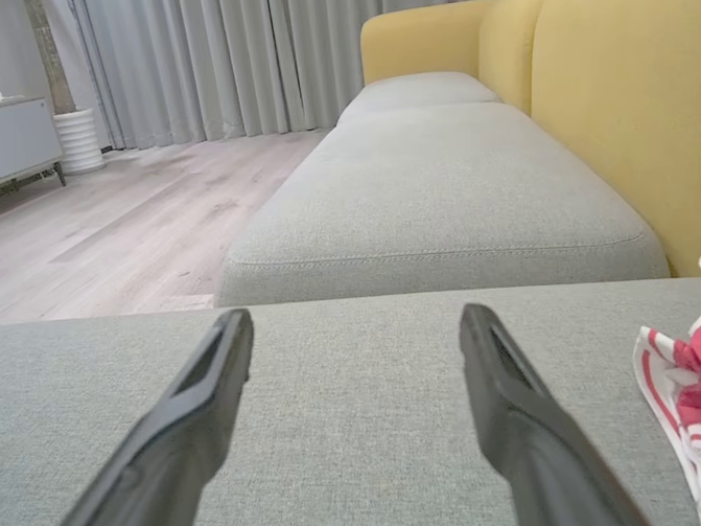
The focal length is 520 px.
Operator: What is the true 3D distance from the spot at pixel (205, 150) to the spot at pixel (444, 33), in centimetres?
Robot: About 169cm
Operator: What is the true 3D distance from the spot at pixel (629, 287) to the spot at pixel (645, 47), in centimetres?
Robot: About 44cm
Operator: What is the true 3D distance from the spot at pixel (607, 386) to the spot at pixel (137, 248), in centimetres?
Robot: About 173cm
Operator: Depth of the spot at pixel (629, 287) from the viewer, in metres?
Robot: About 0.44m
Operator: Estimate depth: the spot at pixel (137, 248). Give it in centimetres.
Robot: About 177cm
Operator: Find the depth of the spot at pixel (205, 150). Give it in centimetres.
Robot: About 343cm
